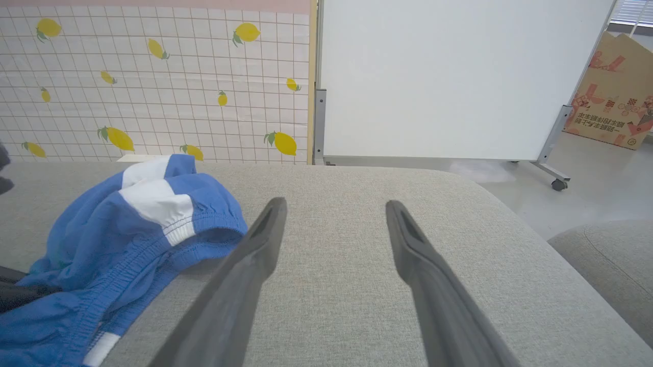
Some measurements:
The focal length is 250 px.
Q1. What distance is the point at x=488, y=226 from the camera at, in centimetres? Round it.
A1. It's 34 cm away.

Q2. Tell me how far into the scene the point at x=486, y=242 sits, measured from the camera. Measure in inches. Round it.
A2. Maybe 12 in.

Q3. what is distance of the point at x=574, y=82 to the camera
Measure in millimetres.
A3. Roughly 1034 mm.

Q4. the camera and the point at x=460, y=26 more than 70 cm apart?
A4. Yes.

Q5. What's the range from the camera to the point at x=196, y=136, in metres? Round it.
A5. 0.90 m or so.

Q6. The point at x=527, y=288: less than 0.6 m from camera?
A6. Yes.

